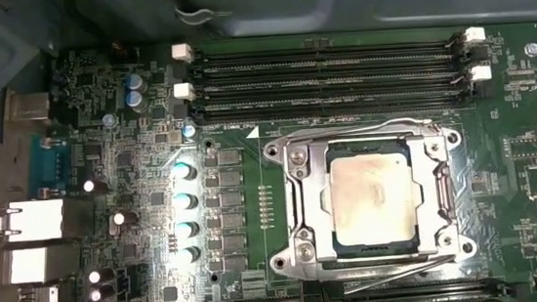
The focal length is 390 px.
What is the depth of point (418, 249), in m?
0.187
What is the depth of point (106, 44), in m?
0.196
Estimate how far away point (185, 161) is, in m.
0.196
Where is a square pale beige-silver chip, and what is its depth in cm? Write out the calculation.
Pixel: (372, 190)
Endpoints: (371, 155), (374, 243)
Apparent size = sqrt((374 - 371)**2 + (243 - 155)**2) = 88 px
Actual size ~ 4.3 cm
Depth = focal length * actual size / apparent size = 390 * 4.3 / 88 = 19.1 cm
